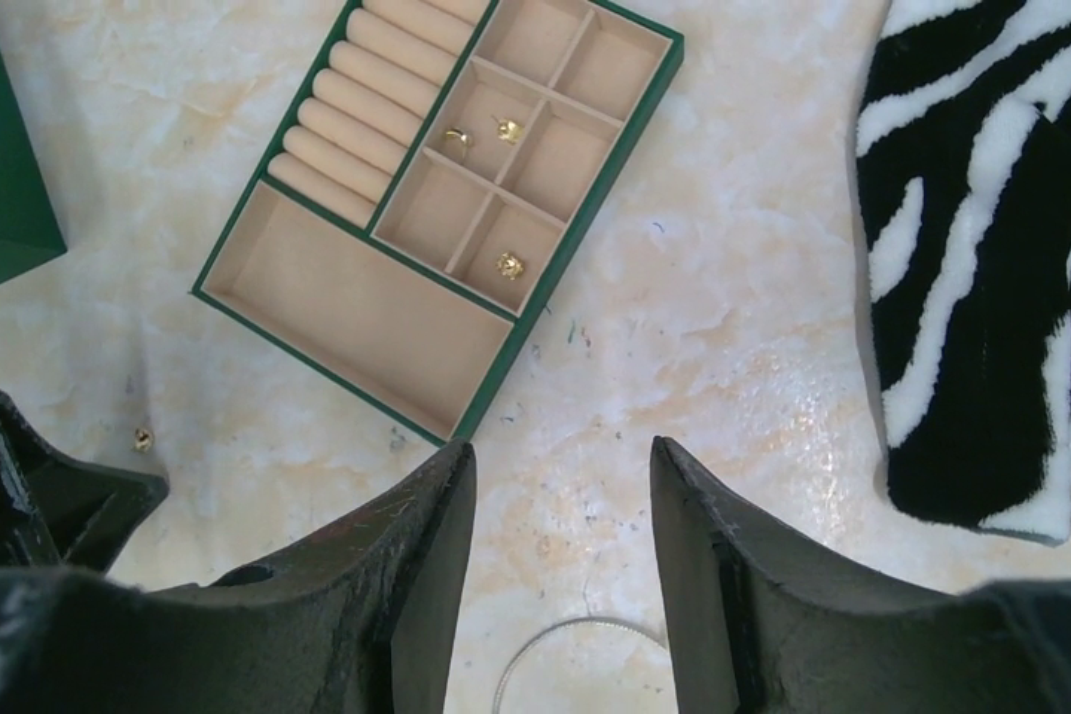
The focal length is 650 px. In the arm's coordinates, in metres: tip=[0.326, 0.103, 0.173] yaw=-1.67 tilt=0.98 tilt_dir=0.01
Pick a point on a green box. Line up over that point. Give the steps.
Green box: at (387, 208)
Going straight down, the gripper lands at: (619, 437)
Gap right in the picture ≈ -0.107 m
Gap up in the picture ≈ 0.106 m
Picture right, in the arm's axes = (cos(yaw), sin(yaw)) = (cos(-1.67), sin(-1.67)) = (-0.099, -0.995)
Picture up, in the arm's axes = (-sin(yaw), cos(yaw)) = (0.995, -0.099)
Move = gap right * picture right + gap up * picture up = -0.107 * (-0.099, -0.995) + 0.106 * (0.995, -0.099) = (0.116, 0.096) m
Target = tip + move = (0.326, 0.103) + (0.116, 0.096) = (0.442, 0.199) m
Length of the move = sqrt(0.116^2 + 0.096^2) = 0.151 m
Lined up before moving (within 0.02 m)? 0.151 >= 0.02, so no
